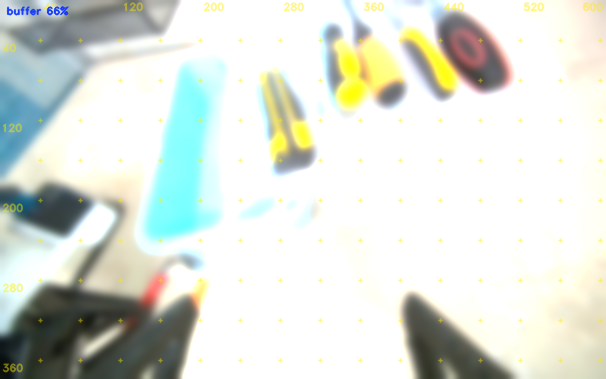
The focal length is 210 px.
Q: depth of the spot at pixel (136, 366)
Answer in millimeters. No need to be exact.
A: 62 mm
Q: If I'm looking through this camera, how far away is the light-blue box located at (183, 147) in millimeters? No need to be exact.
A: 274 mm
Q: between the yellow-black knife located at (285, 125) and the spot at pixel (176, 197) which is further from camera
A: the spot at pixel (176, 197)
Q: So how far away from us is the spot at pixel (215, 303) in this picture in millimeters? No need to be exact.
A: 225 mm
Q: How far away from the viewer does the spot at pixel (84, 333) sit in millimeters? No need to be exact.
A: 166 mm
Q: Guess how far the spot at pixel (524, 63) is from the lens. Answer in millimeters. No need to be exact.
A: 125 mm
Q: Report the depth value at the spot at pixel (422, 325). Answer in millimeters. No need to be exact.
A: 81 mm
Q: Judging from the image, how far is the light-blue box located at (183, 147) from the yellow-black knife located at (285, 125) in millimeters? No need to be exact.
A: 162 mm
